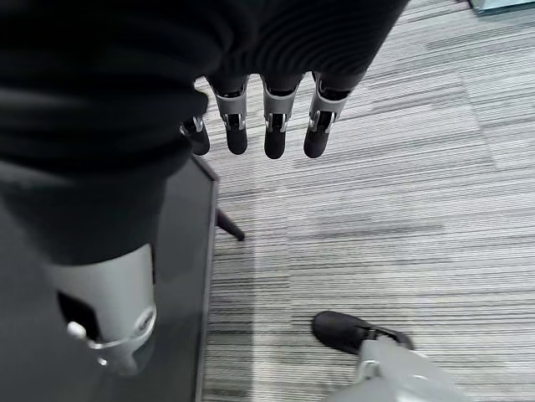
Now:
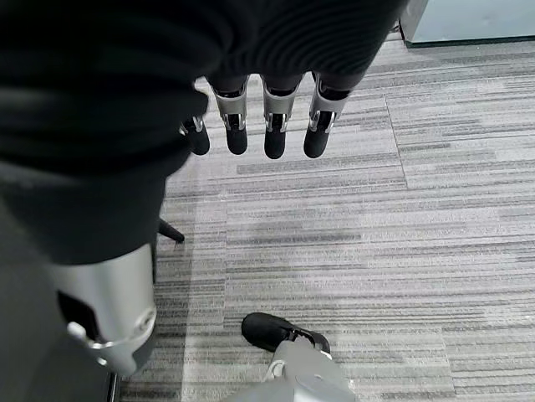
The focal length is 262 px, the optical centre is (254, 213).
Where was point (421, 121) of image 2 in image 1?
[505, 93]
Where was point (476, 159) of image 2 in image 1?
out of view
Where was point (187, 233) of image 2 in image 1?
[247, 230]
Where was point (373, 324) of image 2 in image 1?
[465, 324]
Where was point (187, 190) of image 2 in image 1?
[244, 188]
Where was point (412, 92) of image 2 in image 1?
[490, 63]
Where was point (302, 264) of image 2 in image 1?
[374, 259]
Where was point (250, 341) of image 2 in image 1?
[322, 341]
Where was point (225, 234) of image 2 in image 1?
[286, 230]
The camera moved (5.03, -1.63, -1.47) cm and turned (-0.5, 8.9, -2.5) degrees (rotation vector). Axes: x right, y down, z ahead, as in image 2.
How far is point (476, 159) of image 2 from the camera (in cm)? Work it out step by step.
In image 1: out of view, so can't triangulate
Estimated depth ≈ 63.5 cm
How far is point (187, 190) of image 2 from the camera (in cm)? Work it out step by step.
In image 1: (244, 188)
Lens distortion: small
Without the rotation = (244, 188) rotated by (0.5, -8.9, 2.5) degrees = (204, 184)
Shift in x = 204 − 187 = 17 px
Pixels from centre = 204 − 254 = -50 px
Depth = (focal length × move right − pixels from centre × move ahead) / shift = (262 × 5.03 − (-50) × (-1.47)) / 17 = (1317.86 − 73.5) / 17 = 1244.36 / 17 = 73.2 cm
